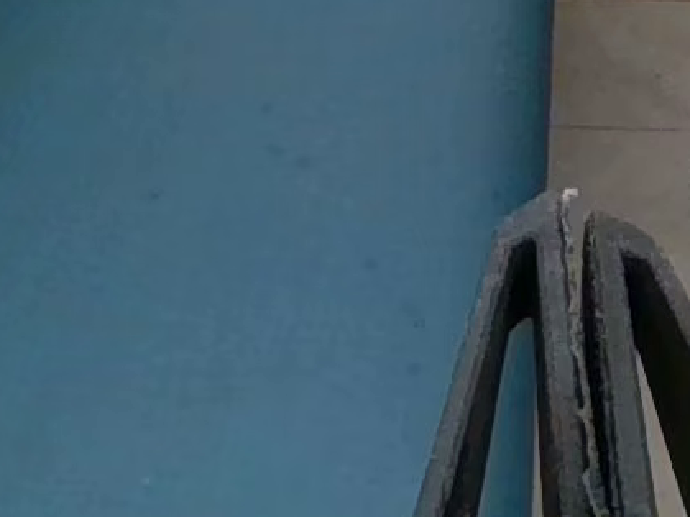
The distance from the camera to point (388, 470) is 603 millimeters.
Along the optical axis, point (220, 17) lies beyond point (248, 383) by 263 millimeters.
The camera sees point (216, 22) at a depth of 916 millimeters.
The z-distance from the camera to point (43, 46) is 920 millimeters.
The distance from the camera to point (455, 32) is 867 millimeters.
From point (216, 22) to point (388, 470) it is 464 millimeters.
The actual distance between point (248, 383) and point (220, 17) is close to 385 millimeters.
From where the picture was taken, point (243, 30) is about 904 millimeters away.
